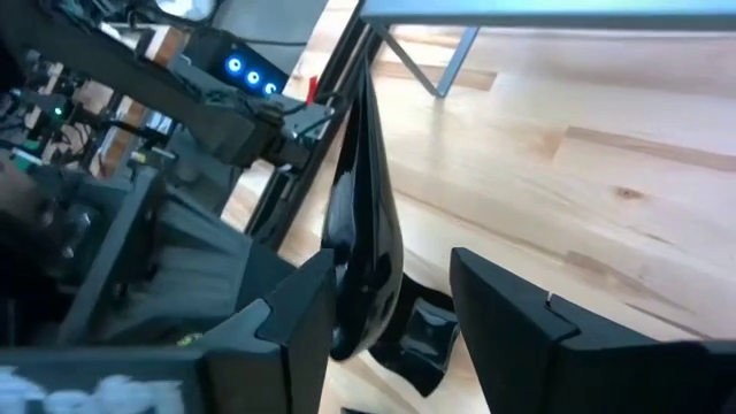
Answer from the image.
The black teardrop-shaped mini plate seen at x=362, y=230 lies to the gripper's left.
The axial distance from the jaws to the black teardrop-shaped mini plate is 10 mm.
